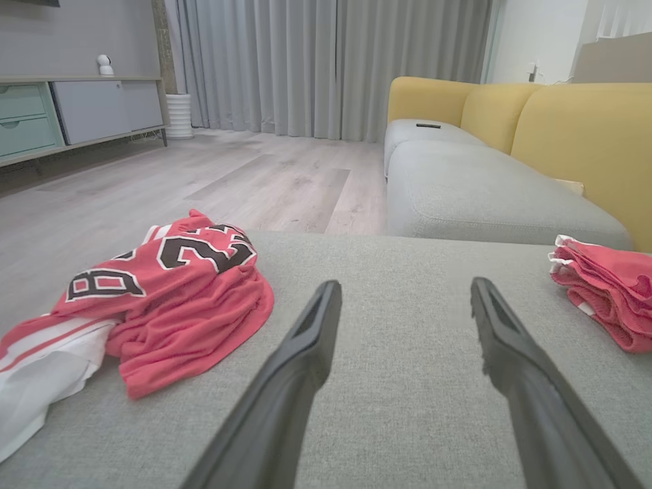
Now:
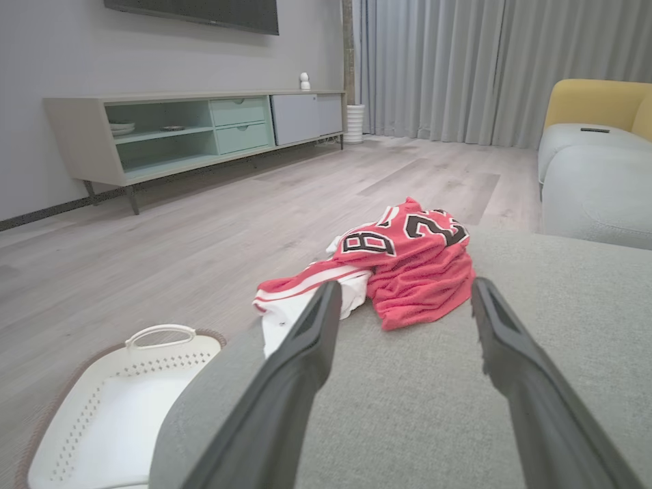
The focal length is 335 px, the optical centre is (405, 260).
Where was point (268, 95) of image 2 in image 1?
[47, 82]
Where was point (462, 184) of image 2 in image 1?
[311, 181]
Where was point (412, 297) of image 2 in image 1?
[169, 347]
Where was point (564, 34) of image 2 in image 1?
[397, 33]
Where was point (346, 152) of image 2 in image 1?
[172, 150]
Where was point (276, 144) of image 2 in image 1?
[67, 144]
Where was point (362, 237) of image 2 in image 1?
[92, 277]
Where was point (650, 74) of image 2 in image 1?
[472, 75]
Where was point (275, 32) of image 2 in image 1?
[53, 3]
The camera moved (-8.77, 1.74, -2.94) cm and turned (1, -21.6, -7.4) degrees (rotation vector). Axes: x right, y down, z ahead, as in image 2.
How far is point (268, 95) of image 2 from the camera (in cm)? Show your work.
In image 1: (47, 82)
Lens distortion: too large to triangulate
Depth ~ 212.2 cm
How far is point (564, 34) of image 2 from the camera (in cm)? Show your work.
In image 1: (397, 33)
Lens distortion: too large to triangulate
Depth ~ 309.3 cm
